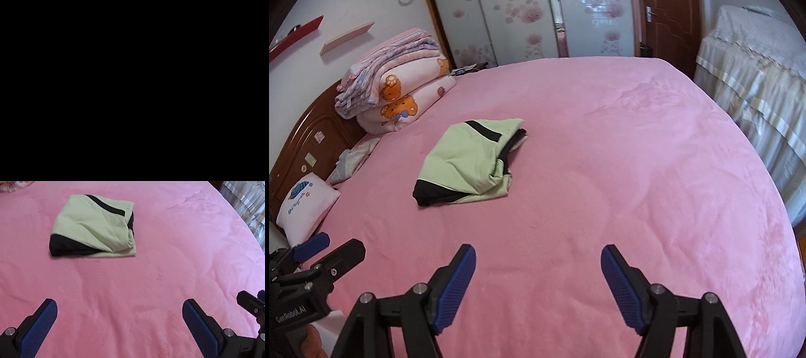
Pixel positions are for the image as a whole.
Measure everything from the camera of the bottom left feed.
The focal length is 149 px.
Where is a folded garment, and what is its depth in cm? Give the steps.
Position in the image: (92, 226)
Opposite edges: (53, 225), (133, 225)
Span in pixels = 133 − 53 = 80 px
Physical span ≈ 26.4 cm
Depth = focal length × physical span ÷ span in pixels = 149 × 26.4 ÷ 80 = 49.2 cm
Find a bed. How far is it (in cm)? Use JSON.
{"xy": [143, 287], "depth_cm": 38.5}
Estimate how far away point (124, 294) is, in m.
0.369
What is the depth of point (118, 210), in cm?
53.7
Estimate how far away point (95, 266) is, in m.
0.418
